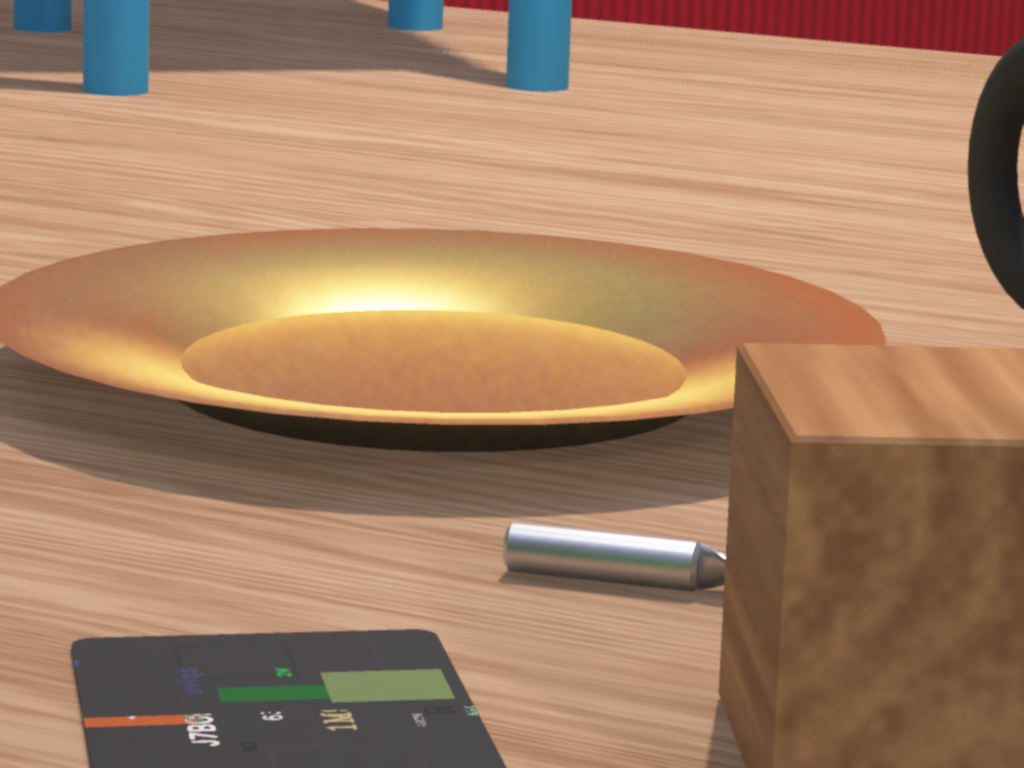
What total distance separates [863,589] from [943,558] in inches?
0.42

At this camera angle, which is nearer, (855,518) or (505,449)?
(855,518)

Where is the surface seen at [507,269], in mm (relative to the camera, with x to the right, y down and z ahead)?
(-1, -25, 682)

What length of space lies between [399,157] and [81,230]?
0.14 meters

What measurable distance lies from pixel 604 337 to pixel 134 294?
3.85 inches

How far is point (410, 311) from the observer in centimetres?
66.7

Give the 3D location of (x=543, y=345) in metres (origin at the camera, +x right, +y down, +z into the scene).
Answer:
(0.006, -0.008, 0.640)

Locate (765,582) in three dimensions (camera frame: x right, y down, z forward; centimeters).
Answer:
(3.3, 2.5, 40.0)

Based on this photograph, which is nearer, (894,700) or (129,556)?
(894,700)

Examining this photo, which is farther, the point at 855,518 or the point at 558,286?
the point at 558,286

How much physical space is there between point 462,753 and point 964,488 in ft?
0.26

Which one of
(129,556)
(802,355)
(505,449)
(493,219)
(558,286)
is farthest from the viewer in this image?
(493,219)

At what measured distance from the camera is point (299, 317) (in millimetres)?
658

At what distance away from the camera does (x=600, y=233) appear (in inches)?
30.83

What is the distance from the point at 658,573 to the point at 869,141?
0.47 meters

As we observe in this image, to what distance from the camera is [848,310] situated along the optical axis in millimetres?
635

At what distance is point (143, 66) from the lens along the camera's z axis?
3.225 feet

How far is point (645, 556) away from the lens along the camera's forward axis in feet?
1.61

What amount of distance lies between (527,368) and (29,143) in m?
0.31

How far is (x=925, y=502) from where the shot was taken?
38.4 centimetres

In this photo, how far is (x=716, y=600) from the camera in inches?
19.22

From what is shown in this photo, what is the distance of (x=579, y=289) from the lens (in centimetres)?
67.2

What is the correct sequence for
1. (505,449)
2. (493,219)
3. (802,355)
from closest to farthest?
(802,355) < (505,449) < (493,219)
